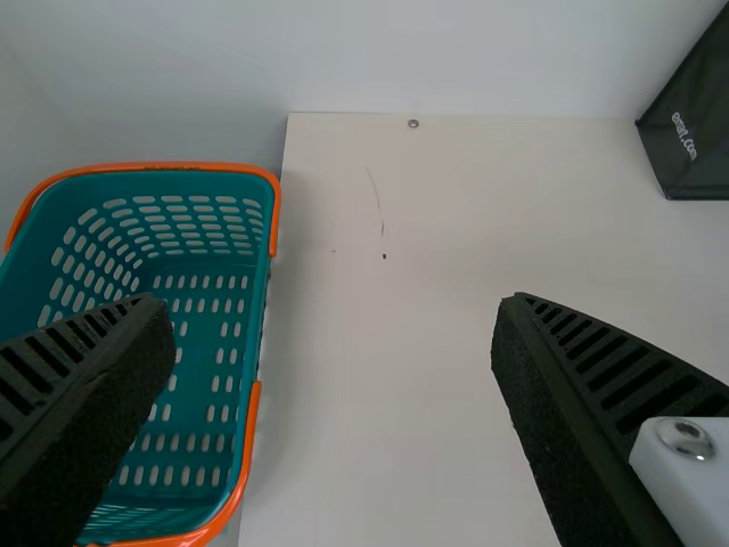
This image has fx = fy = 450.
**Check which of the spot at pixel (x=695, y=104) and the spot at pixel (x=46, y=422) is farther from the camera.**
My answer is the spot at pixel (x=695, y=104).

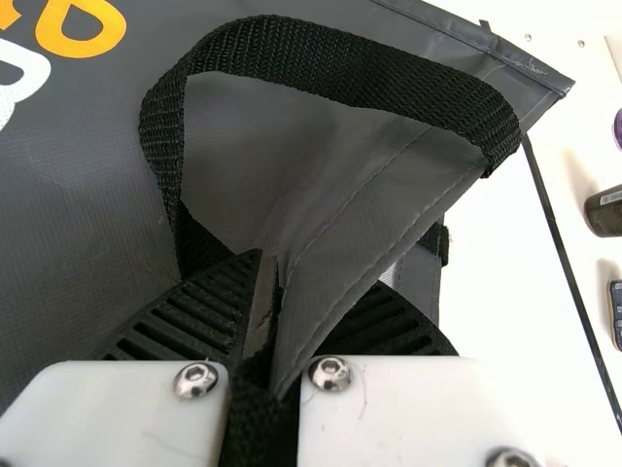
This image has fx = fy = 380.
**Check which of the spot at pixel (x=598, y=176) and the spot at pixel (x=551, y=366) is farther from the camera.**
My answer is the spot at pixel (x=598, y=176).

